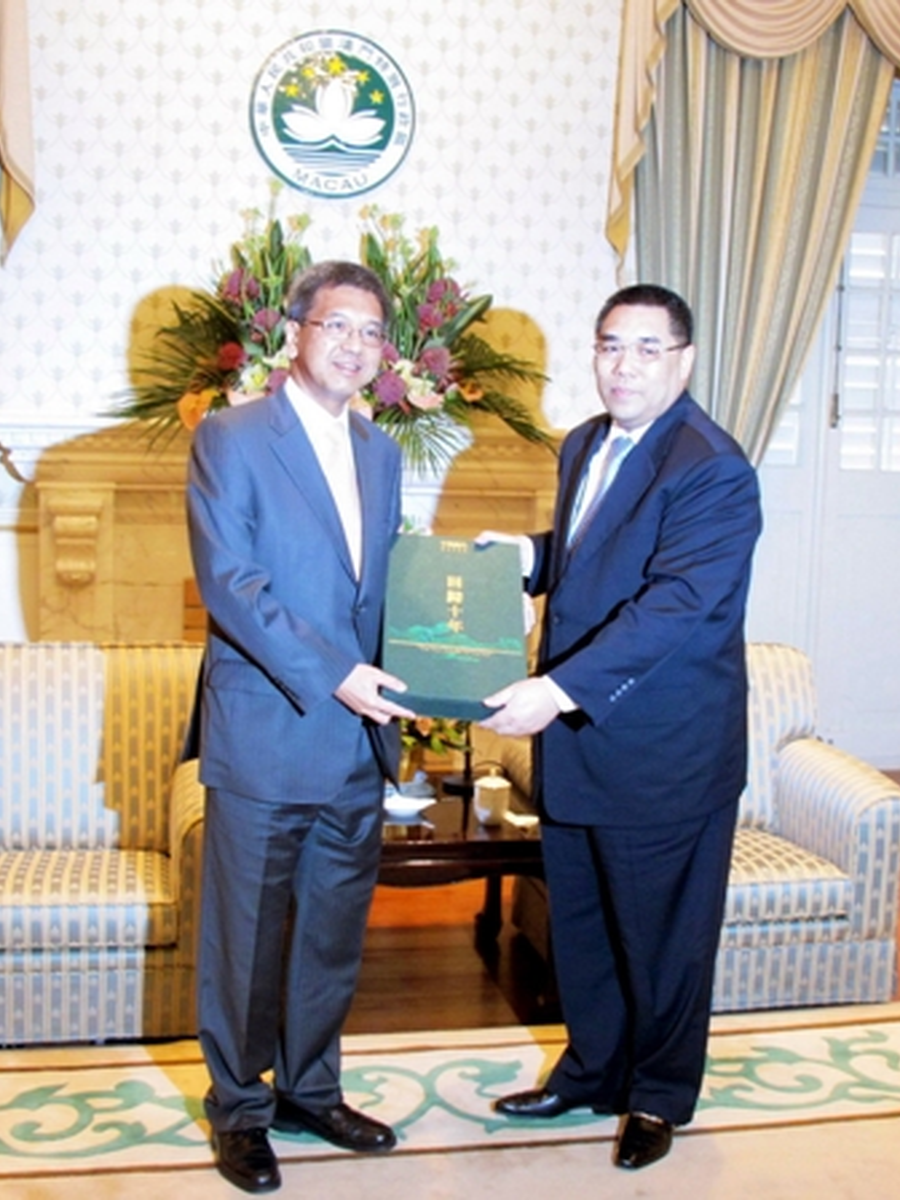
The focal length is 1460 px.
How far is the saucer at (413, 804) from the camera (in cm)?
356.8
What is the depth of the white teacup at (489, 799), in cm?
352.3
